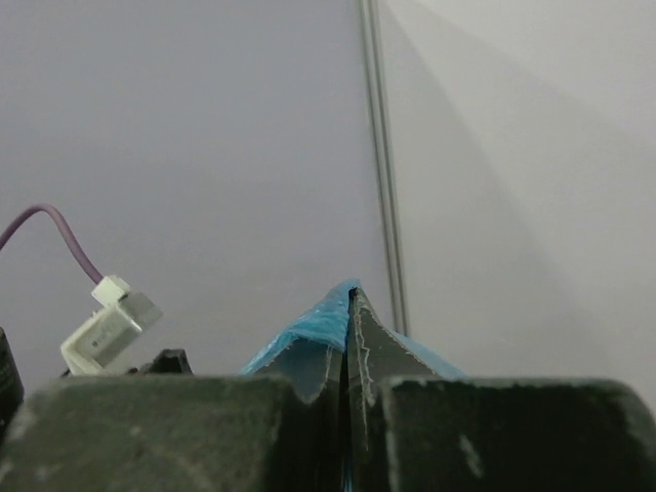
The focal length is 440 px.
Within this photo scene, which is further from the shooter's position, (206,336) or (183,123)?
(206,336)

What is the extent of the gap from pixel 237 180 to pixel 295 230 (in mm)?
150

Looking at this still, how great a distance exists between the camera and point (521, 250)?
0.703 metres

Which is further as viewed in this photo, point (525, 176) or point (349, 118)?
point (349, 118)

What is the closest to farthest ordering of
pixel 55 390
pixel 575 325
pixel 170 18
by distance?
pixel 55 390 < pixel 575 325 < pixel 170 18

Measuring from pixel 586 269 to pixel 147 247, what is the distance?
68.7 centimetres

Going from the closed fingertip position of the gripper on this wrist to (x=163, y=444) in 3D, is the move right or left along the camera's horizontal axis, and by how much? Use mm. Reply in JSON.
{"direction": "left", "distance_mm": 18}

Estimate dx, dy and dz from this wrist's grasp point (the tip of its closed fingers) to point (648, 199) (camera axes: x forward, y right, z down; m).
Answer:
(0.366, 0.384, -0.074)

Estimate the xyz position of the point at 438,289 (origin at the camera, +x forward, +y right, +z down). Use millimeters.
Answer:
(916, 231, 91)

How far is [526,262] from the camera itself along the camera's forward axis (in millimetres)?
702

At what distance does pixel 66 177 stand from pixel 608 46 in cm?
76.0

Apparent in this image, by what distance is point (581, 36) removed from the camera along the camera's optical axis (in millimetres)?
528

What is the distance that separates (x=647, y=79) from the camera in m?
0.480

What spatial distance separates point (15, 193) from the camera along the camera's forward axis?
2.155 feet

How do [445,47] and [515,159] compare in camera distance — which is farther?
[445,47]

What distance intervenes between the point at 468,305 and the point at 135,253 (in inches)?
24.04

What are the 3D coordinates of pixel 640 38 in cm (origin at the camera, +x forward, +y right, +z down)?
(47.5, 35.0, -23.3)

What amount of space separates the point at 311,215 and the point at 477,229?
1.052ft

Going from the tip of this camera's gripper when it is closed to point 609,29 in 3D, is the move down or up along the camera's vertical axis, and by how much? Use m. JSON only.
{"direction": "up", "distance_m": 0.272}

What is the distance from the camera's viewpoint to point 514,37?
1.991 feet

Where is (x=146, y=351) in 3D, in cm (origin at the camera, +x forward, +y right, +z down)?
(79.1, -31.8, 18.4)

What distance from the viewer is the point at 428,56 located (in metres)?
0.756

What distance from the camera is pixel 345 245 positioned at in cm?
94.4

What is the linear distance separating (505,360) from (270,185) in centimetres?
54.6

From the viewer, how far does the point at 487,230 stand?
75.4 cm

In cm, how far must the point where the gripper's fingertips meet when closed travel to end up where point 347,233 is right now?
79.2

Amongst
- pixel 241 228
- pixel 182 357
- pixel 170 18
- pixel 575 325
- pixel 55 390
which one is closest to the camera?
pixel 55 390
